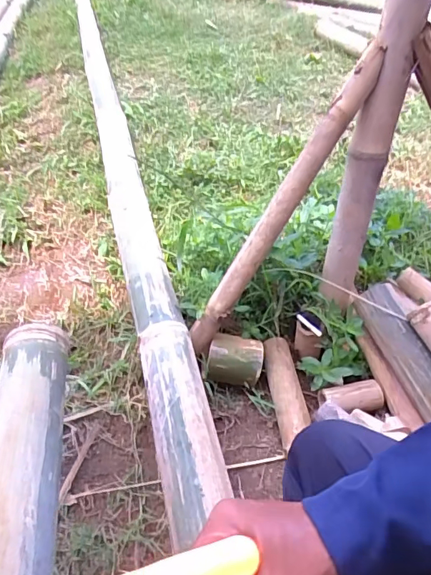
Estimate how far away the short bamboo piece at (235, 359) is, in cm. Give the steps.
Edge pixels: (207, 359), (263, 359)
True size: about 9.5 cm
Size in pixels = 263 - 207 = 56 px
Focal length: about 460 px
Distance = focal length * true size / size in pixels = 460 * 9.5 / 56 = 78.0 cm
